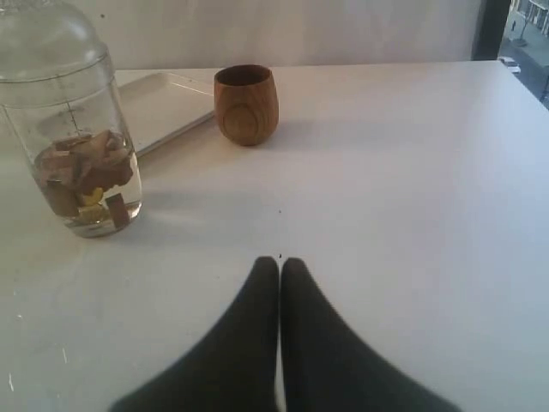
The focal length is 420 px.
Query: What is the distance between the camera and pixel column 510, row 77?
[A] 1126 mm [B] 2129 mm [C] 596 mm
Result: C
Query: How big is the depth gap between pixel column 233, row 135 and pixel column 286, row 224?
[A] 197 mm [B] 376 mm [C] 103 mm
Result: C
Query: Can you tell if pixel column 358, row 196 is more than 800 mm away from the camera?
[A] No [B] Yes
Result: A
Query: Relative to the camera, is pixel column 206, row 154 farther off than pixel column 373, row 274?
[A] No [B] Yes
Result: B
